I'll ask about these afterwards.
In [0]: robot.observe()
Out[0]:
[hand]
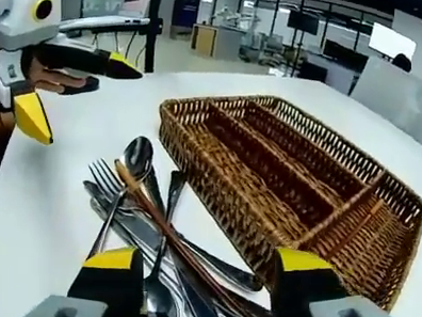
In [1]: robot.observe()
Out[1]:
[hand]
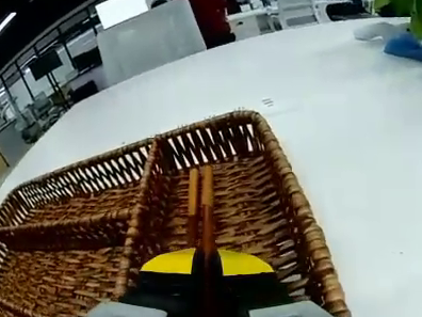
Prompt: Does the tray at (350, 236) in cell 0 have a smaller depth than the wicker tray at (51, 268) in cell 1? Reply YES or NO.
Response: NO

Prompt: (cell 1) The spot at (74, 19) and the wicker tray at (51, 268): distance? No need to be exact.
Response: around 5.27 m

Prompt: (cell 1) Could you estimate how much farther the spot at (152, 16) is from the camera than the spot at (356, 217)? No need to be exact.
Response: around 0.67 m

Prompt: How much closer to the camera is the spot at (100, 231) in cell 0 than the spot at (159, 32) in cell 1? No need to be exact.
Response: 0.64 m

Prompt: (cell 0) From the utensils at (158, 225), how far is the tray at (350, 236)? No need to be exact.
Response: around 0.22 m

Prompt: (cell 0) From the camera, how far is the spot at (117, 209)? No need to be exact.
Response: around 0.21 m

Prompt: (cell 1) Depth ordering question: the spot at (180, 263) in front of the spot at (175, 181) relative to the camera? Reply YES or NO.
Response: YES

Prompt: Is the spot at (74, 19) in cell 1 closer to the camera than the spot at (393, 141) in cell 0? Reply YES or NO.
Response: NO

